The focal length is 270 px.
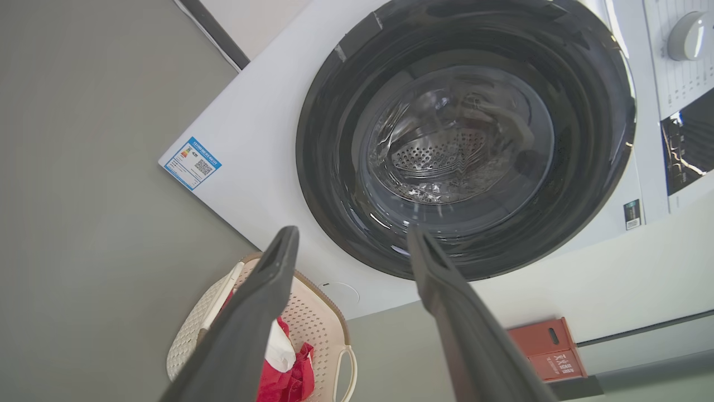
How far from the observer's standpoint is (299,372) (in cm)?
47.0

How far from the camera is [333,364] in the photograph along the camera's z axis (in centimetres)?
52.4

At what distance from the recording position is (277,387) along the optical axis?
0.431 m

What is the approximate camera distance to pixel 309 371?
0.483 metres
